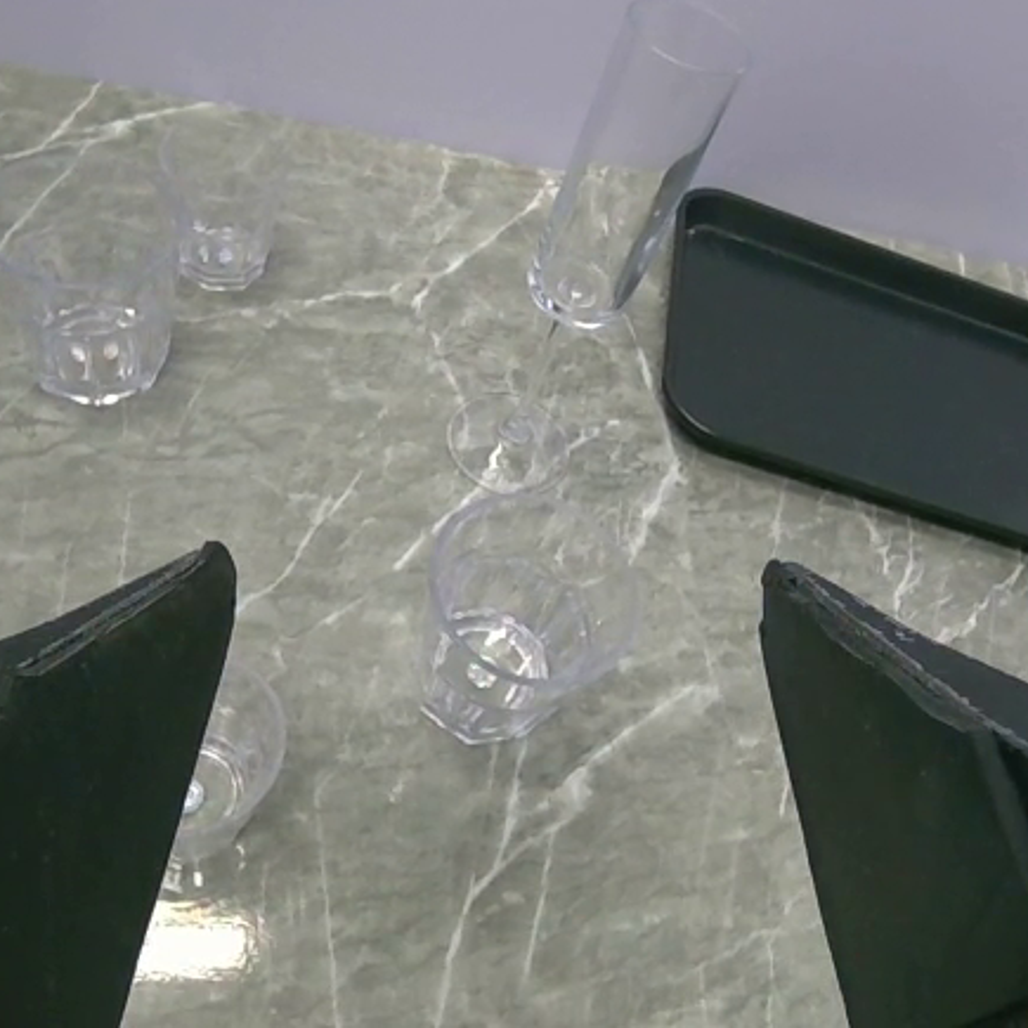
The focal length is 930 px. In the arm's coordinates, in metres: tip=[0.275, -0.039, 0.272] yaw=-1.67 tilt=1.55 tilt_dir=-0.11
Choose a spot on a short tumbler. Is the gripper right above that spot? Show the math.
Short tumbler: at (530, 580)
Going straight down, the gripper lands at: (316, 926)
Error right in the picture ~ 0.079 m
Error up in the picture ~ 0.161 m
Picture right, in the arm's axes = (cos(yaw), sin(yaw)) = (cos(-1.67), sin(-1.67)) = (-0.099, -0.995)
Picture up, in the arm's axes = (-sin(yaw), cos(yaw)) = (0.995, -0.099)
Move = error right * picture right + error up * picture up = 0.079 * (-0.099, -0.995) + 0.161 * (0.995, -0.099) = (0.152, -0.095) m
Target = tip + move = (0.275, -0.039) + (0.152, -0.095) = (0.427, -0.134) m
Length of the move = sqrt(0.152**2 + (-0.095)**2) = 0.179 m
Lined up (within 0.02 m)? 0.179 >= 0.02, so no
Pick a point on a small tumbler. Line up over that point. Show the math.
Small tumbler: at (79, 225)
Going straight down, the gripper lands at: (316, 926)
Error right in the picture ~ -0.179 m
Error up in the picture ~ 0.324 m
Picture right, in the arm's axes = (cos(yaw), sin(yaw)) = (cos(-1.67), sin(-1.67)) = (-0.099, -0.995)
Picture up, in the arm's axes = (-sin(yaw), cos(yaw)) = (0.995, -0.099)
Move = error right * picture right + error up * picture up = -0.179 * (-0.099, -0.995) + 0.324 * (0.995, -0.099) = (0.340, 0.146) m
Target = tip + move = (0.275, -0.039) + (0.340, 0.146) = (0.615, 0.107) m
Length of the move = sqrt(0.340**2 + 0.146**2) = 0.370 m
Lined up before the move (within 0.02 m)? 0.370 >= 0.02, so no
